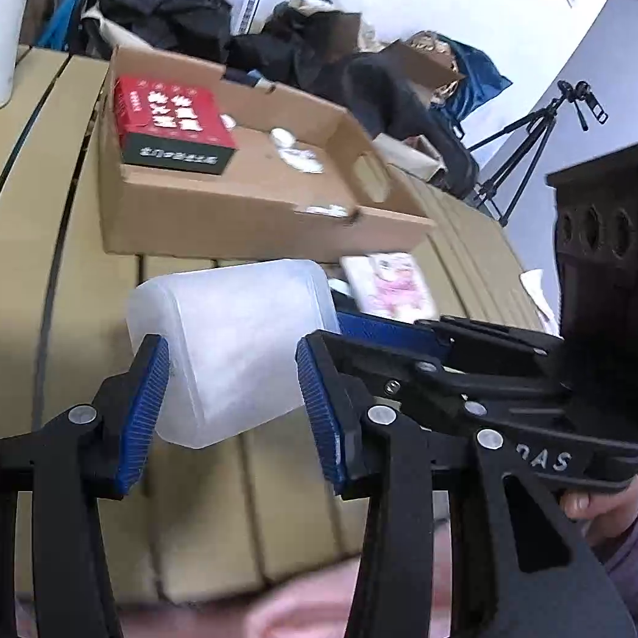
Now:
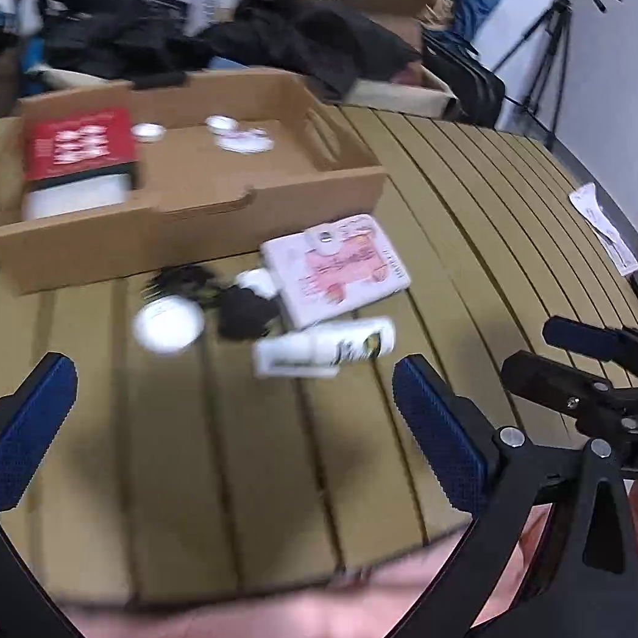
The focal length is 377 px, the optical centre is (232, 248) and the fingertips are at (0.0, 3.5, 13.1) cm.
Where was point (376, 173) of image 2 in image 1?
[428, 223]
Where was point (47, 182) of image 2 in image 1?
[146, 139]
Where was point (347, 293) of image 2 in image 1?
[399, 313]
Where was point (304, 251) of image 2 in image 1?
[371, 273]
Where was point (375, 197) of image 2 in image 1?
[416, 243]
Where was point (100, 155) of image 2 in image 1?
[194, 130]
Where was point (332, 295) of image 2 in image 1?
[389, 312]
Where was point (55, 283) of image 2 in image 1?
[152, 249]
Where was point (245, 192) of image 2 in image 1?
[348, 211]
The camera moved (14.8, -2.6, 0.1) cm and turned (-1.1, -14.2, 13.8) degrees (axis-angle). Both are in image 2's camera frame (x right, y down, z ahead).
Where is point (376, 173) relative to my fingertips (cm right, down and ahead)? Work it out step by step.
Match in image 1: (428, 223)
Lens distortion: too large to triangulate
Depth ≈ 28.5 cm
Right of the camera ≈ 11.7 cm
Down from the camera ≈ -6.1 cm
From the fingertips = (right, down, depth) - fingertips = (11.7, -6.1, 28.5) - (0.0, 3.5, 13.1) = (11.7, -9.6, 15.4) cm
Between the fingers? no
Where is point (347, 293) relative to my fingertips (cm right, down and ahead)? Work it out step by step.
Match in image 1: (399, 313)
Lens distortion: too large to triangulate
Depth ≈ 26.7 cm
Right of the camera ≈ 8.5 cm
Down from the camera ≈ 3.3 cm
From the fingertips = (right, down, depth) - fingertips = (8.5, 3.3, 26.7) - (0.0, 3.5, 13.1) = (8.5, -0.2, 13.6) cm
Between the fingers? no
